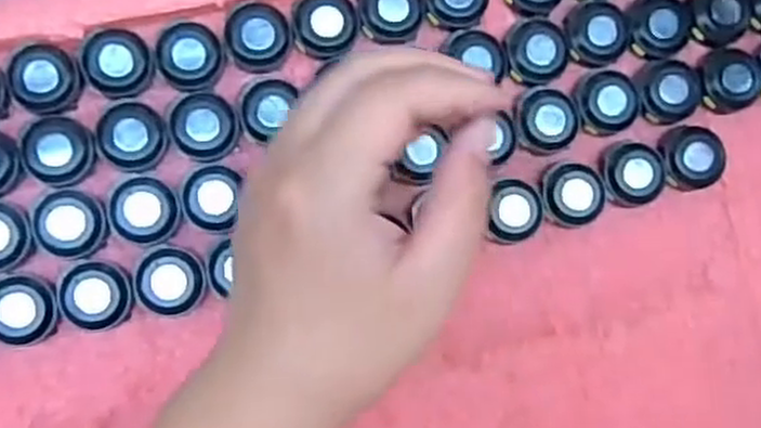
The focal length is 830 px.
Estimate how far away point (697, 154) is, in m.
0.378
